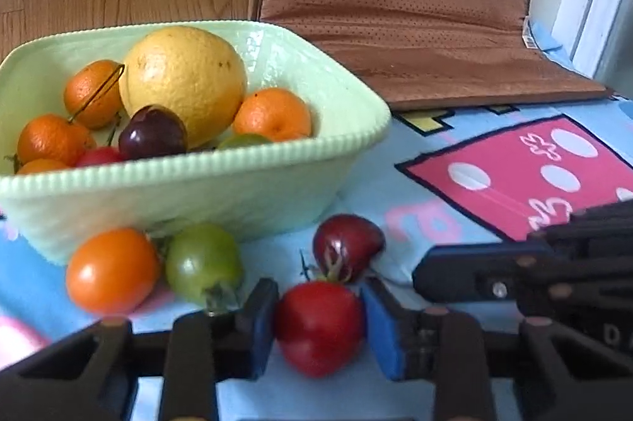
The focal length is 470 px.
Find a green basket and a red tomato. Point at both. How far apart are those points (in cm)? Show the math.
Green basket: at (270, 187), depth ~ 16.5 cm
Red tomato: at (319, 318), depth ~ 13.7 cm
Offset across the image ~ 4.3 cm
Depth offset = 16.5 - 13.7 = 2.8 cm
Total distance = sqrt(offset across the image**2 + depth offset**2) = sqrt(4.3**2 + 2.8**2) = 5.1 cm
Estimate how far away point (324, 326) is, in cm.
13.6
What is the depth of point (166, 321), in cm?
15.1
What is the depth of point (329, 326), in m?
0.14
